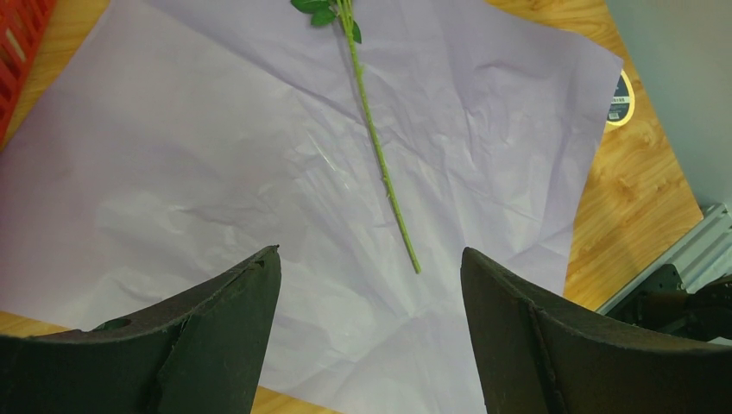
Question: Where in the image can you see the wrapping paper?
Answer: (216, 172)

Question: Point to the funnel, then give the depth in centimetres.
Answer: No funnel in view

